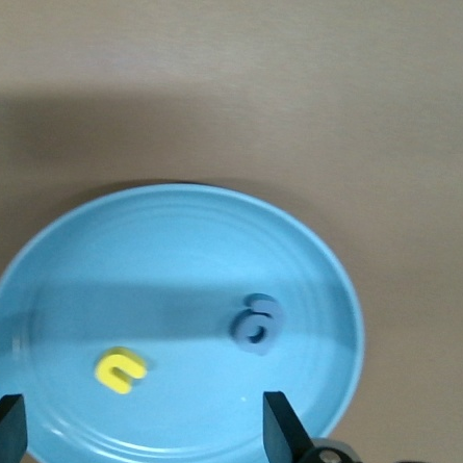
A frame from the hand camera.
(1) To get my fingers lined up with the grey-blue letter at (255, 324), which way and how far do I move sideways? [centimeters]
Solution: 5.7 right
(2) Estimate how much forward motion is left before the fingertips come level with the grey-blue letter at (255, 324). [centimeters] Number only.
Solution: 5.9
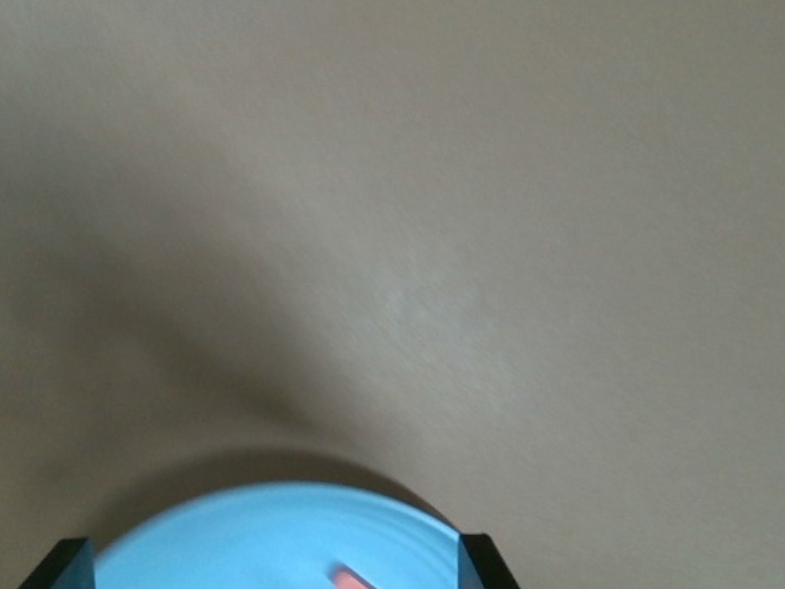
(3) To get my fingers lined up with the blue plate at (249, 572), which way and how far do I move sideways? [centimeters]
Solution: 1.4 left
(4) Estimate how much forward motion is left before the fingertips come level with the blue plate at (249, 572). [centimeters] Number only.
Solution: 6.4
